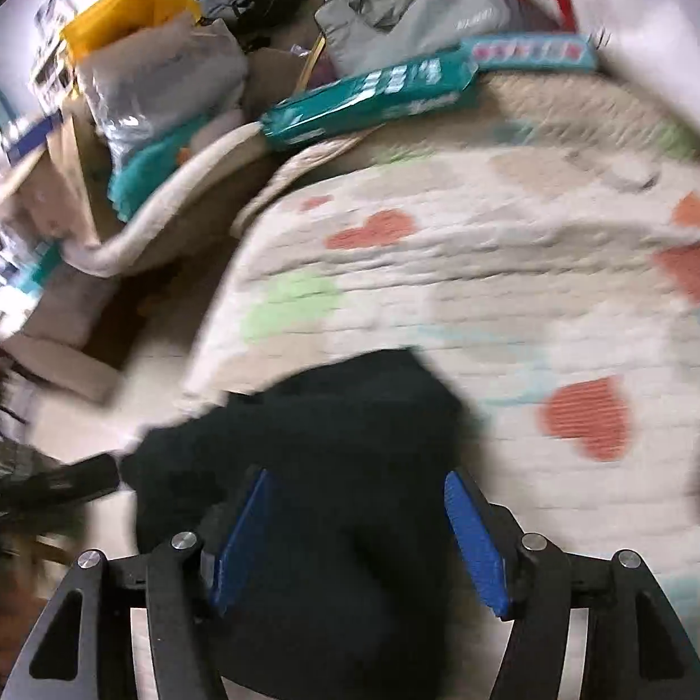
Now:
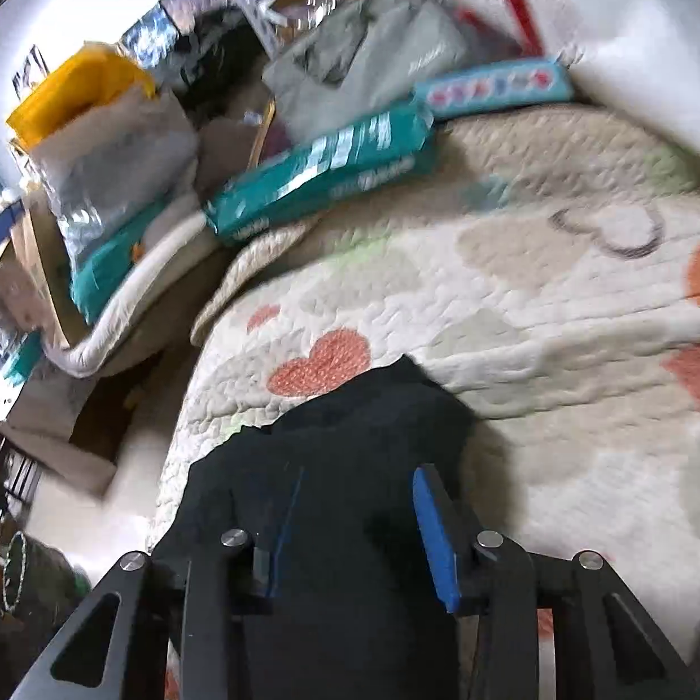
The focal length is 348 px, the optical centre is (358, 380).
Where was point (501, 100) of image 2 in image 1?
[535, 63]
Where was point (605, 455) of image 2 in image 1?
[604, 306]
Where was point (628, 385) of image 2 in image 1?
[621, 265]
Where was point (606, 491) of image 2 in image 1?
[606, 331]
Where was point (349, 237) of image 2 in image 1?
[393, 152]
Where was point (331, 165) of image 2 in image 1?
[385, 90]
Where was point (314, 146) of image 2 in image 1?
[369, 74]
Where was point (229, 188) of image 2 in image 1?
[281, 103]
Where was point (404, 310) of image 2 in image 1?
[443, 200]
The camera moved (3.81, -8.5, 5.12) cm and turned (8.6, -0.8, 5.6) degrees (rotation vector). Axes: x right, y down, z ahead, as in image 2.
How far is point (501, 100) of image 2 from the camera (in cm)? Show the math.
In image 1: (535, 63)
Lens distortion: too large to triangulate
Estimated depth ≈ 30.8 cm
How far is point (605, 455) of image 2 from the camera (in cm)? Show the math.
In image 1: (604, 306)
Lens distortion: too large to triangulate
Estimated depth ≈ 16.1 cm
